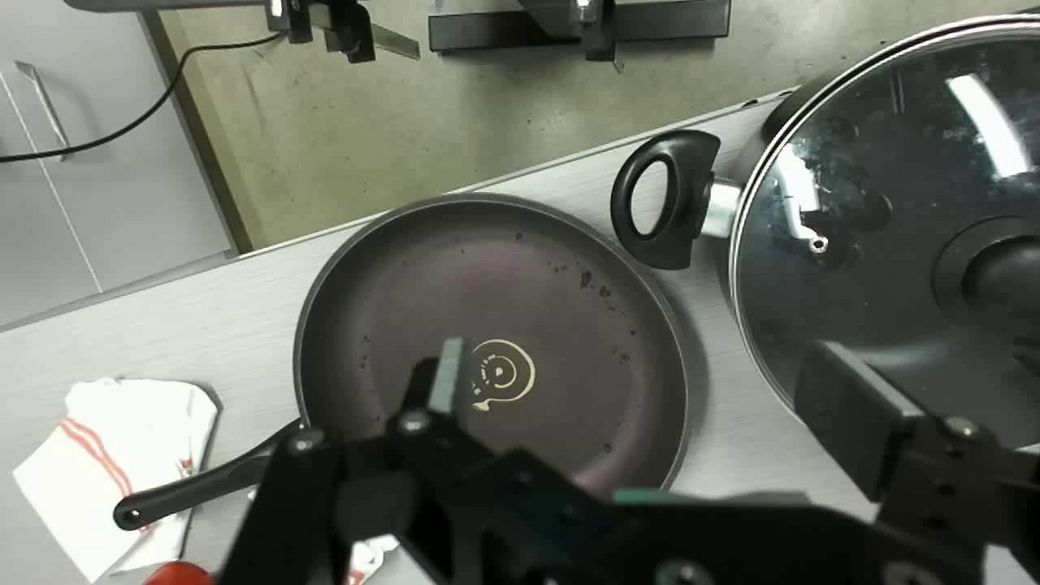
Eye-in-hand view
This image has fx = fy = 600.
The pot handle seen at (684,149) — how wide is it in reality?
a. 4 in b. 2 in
b
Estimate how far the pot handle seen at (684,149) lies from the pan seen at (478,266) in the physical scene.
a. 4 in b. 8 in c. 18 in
b
